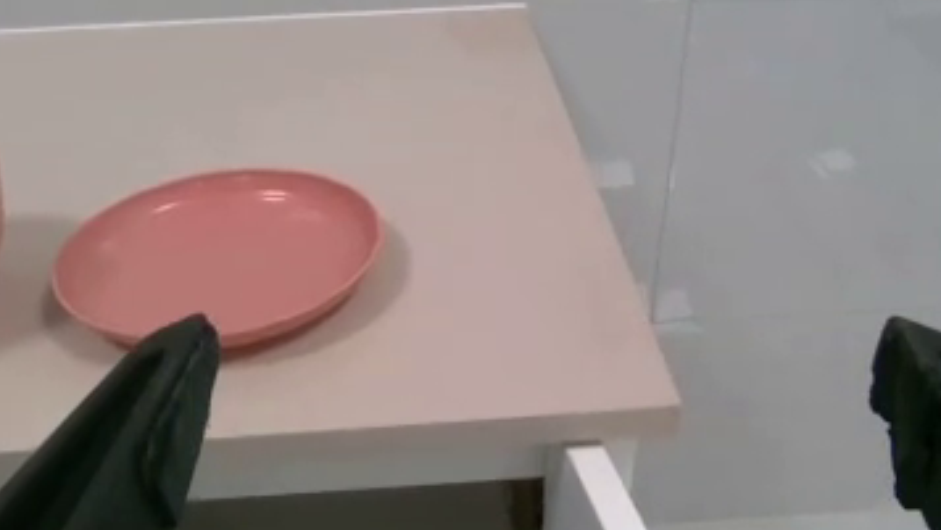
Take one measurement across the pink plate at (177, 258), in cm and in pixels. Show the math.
Physical size ≈ 16.2 cm
Edges: (59, 258), (372, 258)
Size in the image = 372 − 59 = 313 px
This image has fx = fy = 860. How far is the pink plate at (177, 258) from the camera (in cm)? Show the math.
Distance from the camera = focal length × physical size / size in the image = 860 × 16.2 / 313 = 44.5 cm
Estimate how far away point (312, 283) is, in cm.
44.2
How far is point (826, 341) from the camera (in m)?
1.152
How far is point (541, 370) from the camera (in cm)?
38.8
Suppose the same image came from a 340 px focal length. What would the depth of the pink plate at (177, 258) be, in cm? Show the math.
Distance from the camera = focal length × physical size / size in the image = 340 × 16.2 / 313 = 17.6 cm
